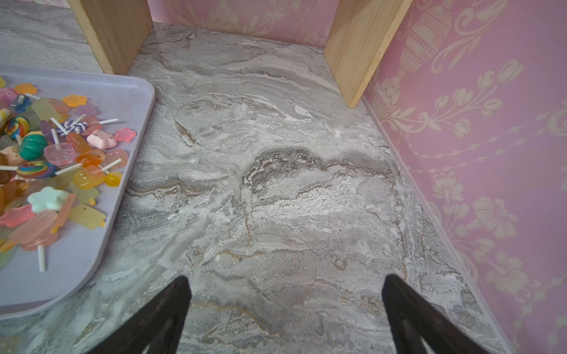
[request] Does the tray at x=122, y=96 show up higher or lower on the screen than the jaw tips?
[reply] higher
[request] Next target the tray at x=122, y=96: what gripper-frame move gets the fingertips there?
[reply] left 8.9 in, up 2.1 in and forward 8.9 in
